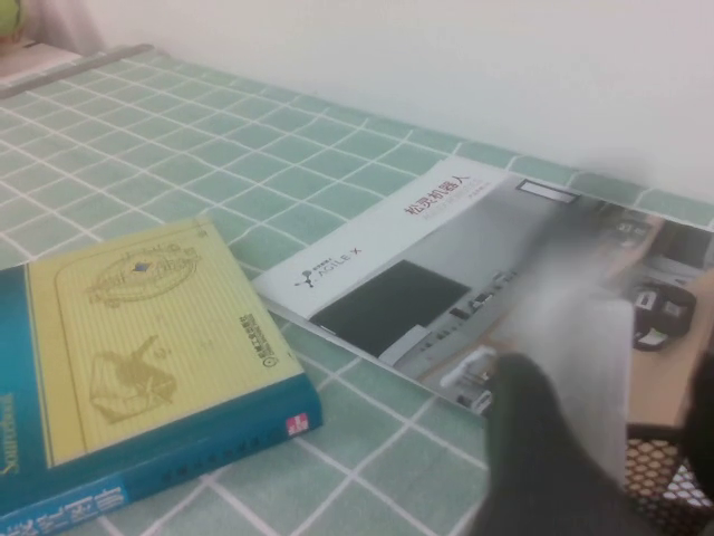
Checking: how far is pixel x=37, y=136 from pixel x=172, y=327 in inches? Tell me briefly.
Roughly 14.9 inches.
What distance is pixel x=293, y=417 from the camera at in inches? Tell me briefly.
Maybe 11.9 inches.
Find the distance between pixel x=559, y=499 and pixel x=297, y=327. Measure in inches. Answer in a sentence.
It's about 12.2 inches.
